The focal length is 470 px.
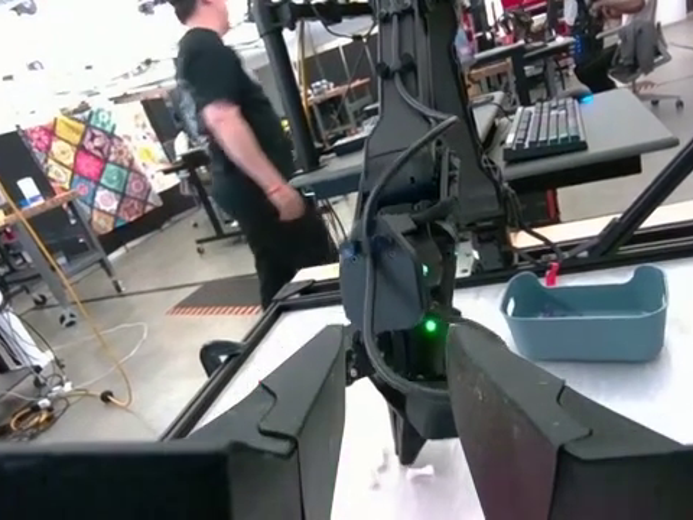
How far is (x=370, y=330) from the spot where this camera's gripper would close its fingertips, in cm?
25.1

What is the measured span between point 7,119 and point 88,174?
1026mm

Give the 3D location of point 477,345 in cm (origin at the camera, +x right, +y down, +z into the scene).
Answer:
(2.6, 1.7, 9.2)

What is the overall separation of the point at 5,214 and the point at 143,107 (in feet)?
8.23

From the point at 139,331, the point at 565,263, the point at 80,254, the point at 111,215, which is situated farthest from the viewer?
the point at 111,215

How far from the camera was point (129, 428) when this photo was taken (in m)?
2.23

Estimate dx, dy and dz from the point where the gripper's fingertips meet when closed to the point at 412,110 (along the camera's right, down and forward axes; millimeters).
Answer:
(43, -145, 282)

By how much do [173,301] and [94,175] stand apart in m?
2.71

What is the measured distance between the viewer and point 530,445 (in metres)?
0.07

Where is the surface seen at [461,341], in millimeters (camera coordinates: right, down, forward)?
(24, 17, 95)

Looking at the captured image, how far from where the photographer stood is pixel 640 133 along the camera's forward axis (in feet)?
2.84

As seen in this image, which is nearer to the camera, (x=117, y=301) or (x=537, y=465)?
(x=537, y=465)

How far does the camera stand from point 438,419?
1.042ft

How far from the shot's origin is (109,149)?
18.116ft

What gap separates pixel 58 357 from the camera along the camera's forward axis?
10.746 ft

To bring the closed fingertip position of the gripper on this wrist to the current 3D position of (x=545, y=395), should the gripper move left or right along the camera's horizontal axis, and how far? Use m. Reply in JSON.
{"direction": "right", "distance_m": 0.018}

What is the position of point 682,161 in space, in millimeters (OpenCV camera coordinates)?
(392, -116, 535)

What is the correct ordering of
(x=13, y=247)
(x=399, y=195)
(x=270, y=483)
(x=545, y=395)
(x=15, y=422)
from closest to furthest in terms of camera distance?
(x=270, y=483) → (x=545, y=395) → (x=399, y=195) → (x=15, y=422) → (x=13, y=247)

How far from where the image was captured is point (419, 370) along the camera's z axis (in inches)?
14.82

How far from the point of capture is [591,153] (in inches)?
33.73

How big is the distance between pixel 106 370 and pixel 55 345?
971 millimetres

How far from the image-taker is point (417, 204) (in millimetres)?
366

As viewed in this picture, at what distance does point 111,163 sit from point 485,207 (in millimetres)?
5854

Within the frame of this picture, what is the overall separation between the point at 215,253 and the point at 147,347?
5.078 feet

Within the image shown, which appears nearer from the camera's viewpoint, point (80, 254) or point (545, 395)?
point (545, 395)

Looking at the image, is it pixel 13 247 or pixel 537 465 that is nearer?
pixel 537 465

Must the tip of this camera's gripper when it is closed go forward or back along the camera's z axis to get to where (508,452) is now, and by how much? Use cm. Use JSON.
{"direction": "back", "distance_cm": 3.7}
